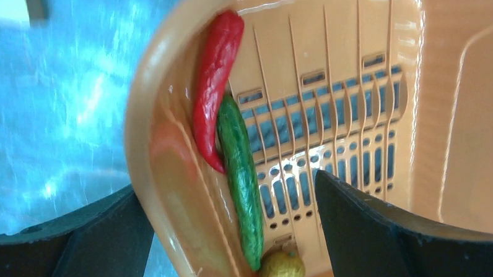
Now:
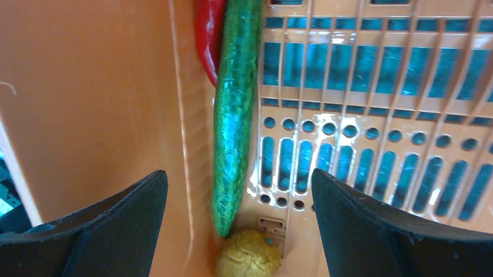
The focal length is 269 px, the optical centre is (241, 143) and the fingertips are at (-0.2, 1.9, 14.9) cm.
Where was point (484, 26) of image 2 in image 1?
[364, 78]
